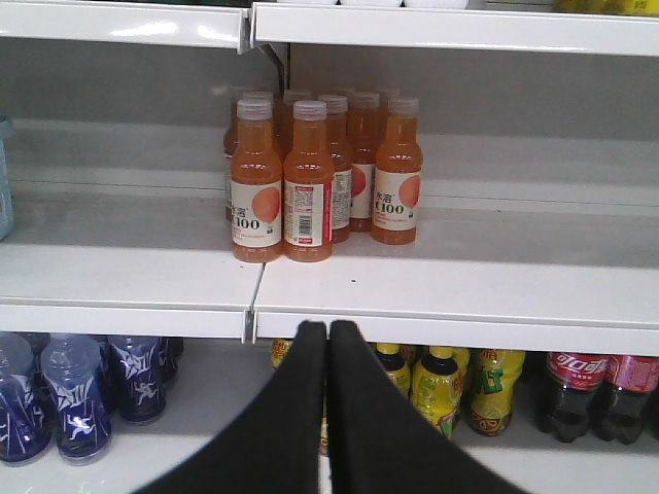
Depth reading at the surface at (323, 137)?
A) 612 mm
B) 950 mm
A) 612 mm
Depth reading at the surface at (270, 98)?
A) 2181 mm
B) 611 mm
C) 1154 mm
B) 611 mm
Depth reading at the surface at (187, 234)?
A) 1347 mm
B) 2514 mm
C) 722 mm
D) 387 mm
C) 722 mm
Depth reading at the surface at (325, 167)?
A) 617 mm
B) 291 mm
A) 617 mm
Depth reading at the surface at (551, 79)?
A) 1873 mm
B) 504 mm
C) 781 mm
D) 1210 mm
C) 781 mm
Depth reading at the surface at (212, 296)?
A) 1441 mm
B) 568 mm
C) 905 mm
B) 568 mm
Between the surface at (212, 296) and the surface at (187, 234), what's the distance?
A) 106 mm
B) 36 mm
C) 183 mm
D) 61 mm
C) 183 mm
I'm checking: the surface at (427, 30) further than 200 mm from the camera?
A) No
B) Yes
B) Yes
